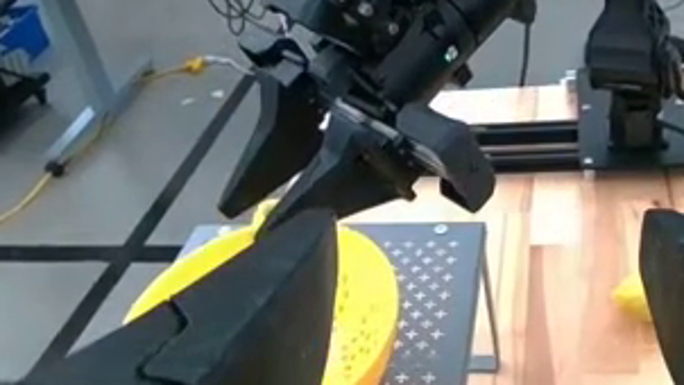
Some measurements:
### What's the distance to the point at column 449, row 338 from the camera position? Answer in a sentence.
The point at column 449, row 338 is at a depth of 0.45m.

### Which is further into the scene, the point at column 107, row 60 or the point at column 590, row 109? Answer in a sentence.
Between the point at column 590, row 109 and the point at column 107, row 60, the one that lies farther from the camera is the point at column 107, row 60.

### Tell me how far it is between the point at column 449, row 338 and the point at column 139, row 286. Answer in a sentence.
The segment joining the point at column 449, row 338 and the point at column 139, row 286 has a length of 1.82m.

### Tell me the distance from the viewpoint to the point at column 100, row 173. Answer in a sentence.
The camera sees the point at column 100, row 173 at a depth of 2.69m.

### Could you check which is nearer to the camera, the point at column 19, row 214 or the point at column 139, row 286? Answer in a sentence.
From the camera's viewpoint, the closer of the point at column 19, row 214 and the point at column 139, row 286 is the point at column 139, row 286.

